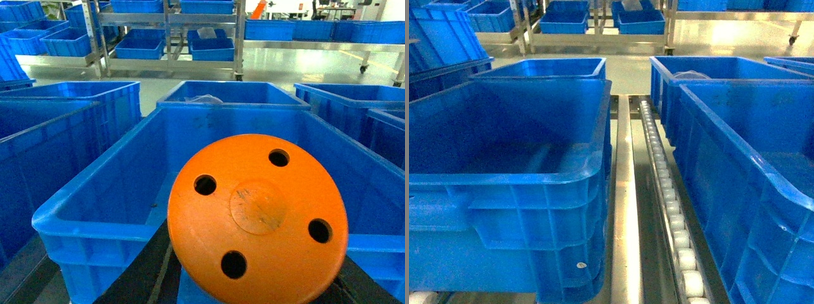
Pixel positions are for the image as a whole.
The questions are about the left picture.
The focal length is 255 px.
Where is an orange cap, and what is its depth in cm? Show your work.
Location: (257, 218)
Opposite edges: (167, 219), (346, 219)
Size in the image = 346 - 167 = 179 px
Actual size ~ 4.6 cm
Distance = focal length * actual size / size in the image = 255 * 4.6 / 179 = 6.6 cm
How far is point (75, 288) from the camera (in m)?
0.19
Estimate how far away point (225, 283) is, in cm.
6.1
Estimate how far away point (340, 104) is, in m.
0.63
